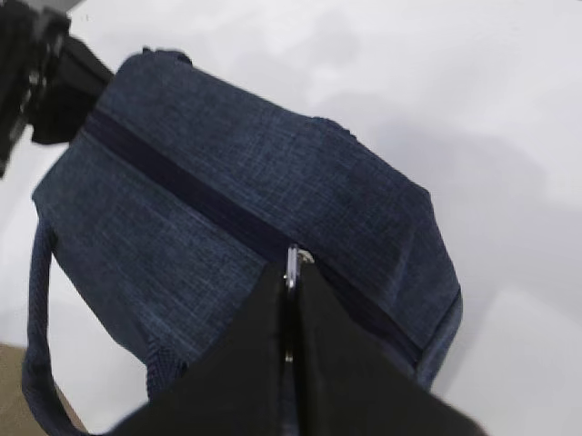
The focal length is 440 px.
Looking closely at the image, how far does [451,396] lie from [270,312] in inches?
10.69

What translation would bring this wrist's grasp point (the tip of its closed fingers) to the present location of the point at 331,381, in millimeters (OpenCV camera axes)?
(7, 2, -53)

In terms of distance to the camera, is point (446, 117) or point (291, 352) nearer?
point (291, 352)

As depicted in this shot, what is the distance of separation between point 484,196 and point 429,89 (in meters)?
0.133

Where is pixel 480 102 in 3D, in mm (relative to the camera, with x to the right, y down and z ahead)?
(179, -95, 429)

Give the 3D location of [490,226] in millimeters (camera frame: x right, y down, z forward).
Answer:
(161, 20, 364)

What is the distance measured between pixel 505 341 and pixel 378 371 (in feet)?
0.957

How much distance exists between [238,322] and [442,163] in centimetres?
35.5

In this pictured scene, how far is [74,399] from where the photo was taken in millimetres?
382

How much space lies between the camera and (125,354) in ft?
1.281

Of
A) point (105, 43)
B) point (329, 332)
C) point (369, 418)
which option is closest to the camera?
point (369, 418)

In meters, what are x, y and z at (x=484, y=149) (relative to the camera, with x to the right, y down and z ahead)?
(0.172, -0.047, 0.402)

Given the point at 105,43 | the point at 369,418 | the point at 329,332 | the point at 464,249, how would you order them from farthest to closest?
the point at 105,43 → the point at 464,249 → the point at 329,332 → the point at 369,418

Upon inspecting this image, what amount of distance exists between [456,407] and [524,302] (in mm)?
91

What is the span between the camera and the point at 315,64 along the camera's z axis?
20.15 inches

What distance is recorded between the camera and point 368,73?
0.484m

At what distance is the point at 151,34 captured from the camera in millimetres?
618

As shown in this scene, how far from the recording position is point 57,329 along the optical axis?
0.420 meters

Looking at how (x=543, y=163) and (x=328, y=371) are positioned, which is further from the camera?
(x=543, y=163)

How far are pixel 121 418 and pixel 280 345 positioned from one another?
33.7 cm

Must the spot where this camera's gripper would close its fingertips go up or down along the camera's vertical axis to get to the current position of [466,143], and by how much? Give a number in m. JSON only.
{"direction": "up", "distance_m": 0.079}

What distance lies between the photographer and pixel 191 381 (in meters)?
0.068

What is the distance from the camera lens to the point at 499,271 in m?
0.345

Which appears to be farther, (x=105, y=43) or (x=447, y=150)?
(x=105, y=43)

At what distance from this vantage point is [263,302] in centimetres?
9.5

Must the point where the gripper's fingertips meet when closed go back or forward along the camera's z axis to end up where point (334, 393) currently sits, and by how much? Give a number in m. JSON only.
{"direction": "back", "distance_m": 0.056}

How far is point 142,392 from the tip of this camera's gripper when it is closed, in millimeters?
307
